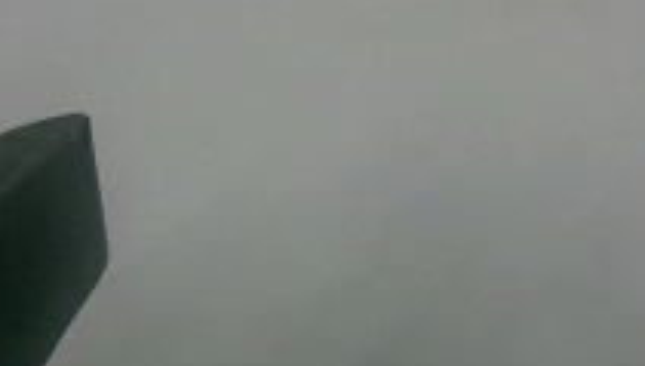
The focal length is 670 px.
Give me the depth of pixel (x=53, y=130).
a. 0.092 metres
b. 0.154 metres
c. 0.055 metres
a.

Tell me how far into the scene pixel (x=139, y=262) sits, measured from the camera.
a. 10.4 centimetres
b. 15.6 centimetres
b.

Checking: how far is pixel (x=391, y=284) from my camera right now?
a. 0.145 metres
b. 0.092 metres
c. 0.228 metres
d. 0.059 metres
a.

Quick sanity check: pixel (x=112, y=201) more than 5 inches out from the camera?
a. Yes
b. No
a.

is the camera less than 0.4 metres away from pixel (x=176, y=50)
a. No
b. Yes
b.

